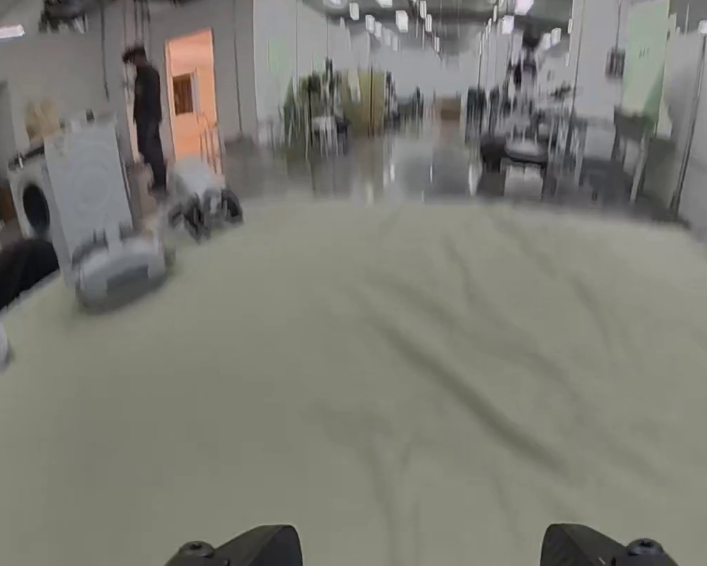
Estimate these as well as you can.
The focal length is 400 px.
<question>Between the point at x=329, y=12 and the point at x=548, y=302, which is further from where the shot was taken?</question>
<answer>point at x=329, y=12</answer>
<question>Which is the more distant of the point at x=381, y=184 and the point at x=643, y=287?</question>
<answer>point at x=381, y=184</answer>
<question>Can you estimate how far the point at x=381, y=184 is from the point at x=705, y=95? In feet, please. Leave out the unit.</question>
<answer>9.9</answer>
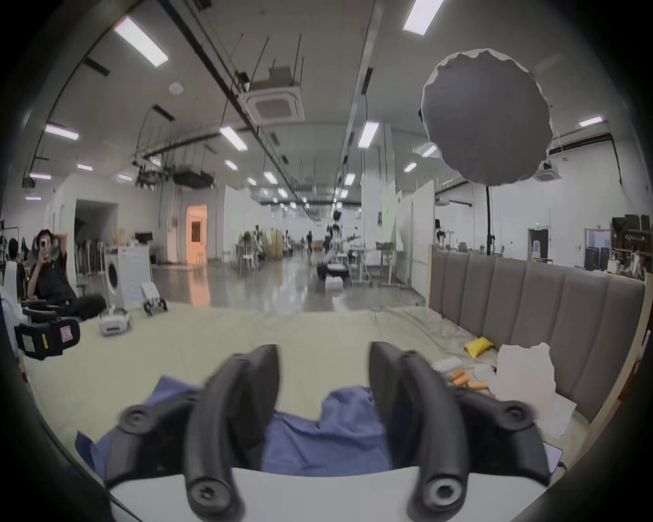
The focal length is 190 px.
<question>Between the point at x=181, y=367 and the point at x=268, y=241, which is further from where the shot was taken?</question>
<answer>point at x=268, y=241</answer>
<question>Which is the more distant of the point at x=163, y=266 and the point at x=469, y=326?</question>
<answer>point at x=163, y=266</answer>
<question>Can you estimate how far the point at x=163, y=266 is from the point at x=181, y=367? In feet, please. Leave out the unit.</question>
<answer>24.6</answer>
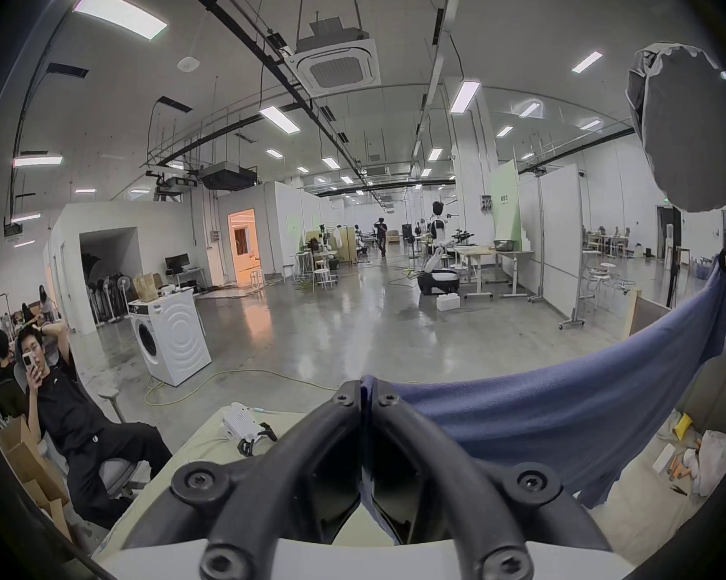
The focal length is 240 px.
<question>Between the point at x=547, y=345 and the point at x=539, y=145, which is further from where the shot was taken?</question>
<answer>point at x=539, y=145</answer>
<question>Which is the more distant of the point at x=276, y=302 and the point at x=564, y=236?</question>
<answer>point at x=276, y=302</answer>
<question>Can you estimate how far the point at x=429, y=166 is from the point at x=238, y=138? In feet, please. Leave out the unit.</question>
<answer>18.6</answer>
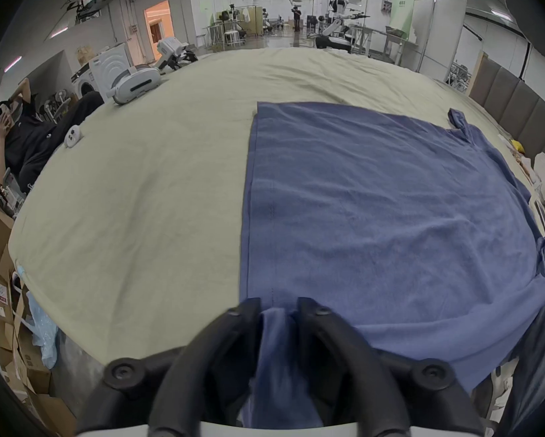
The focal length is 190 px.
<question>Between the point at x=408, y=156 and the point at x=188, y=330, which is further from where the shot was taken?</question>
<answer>point at x=408, y=156</answer>
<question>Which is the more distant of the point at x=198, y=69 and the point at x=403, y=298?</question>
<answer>point at x=198, y=69</answer>
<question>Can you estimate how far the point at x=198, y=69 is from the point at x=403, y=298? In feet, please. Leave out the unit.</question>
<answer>2.6</answer>
